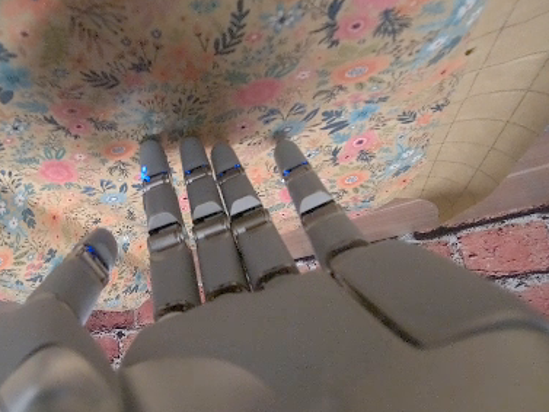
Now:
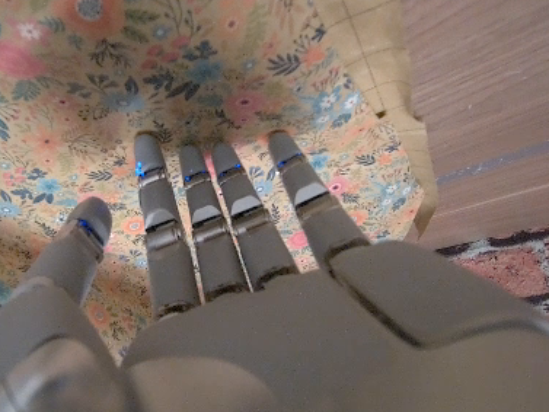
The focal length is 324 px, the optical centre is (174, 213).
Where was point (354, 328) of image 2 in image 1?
on the gripper
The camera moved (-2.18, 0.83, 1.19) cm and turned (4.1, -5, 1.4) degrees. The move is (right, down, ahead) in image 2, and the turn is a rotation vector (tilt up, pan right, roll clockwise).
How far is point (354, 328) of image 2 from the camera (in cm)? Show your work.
Match in image 1: it moves with the camera, so can't triangulate
Estimated depth ≈ 5.8 cm
